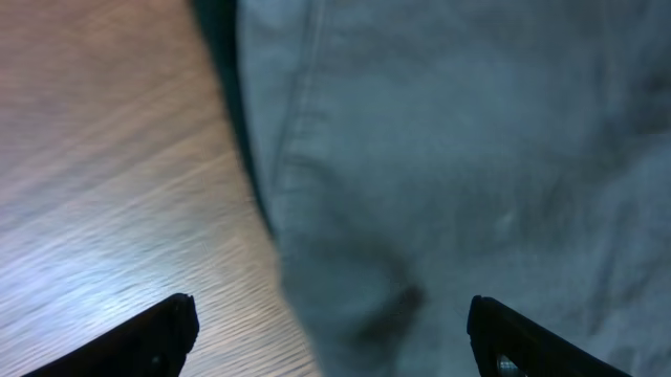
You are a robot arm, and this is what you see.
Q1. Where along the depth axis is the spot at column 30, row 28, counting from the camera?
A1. 15.5 centimetres.

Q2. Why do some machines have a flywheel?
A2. A flywheel stores rotational energy and helps keep the machine's speed steady.

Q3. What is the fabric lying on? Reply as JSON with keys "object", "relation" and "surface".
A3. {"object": "grey fabric", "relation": "on", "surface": "brown wood-look surface"}

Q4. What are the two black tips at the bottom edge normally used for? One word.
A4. Gripping

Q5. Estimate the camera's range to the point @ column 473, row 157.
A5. 13.3 centimetres.

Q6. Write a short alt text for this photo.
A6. A blurry close-up shows rumpled grey fabric on a brown wood-grained surface, with two black gripper tips below.

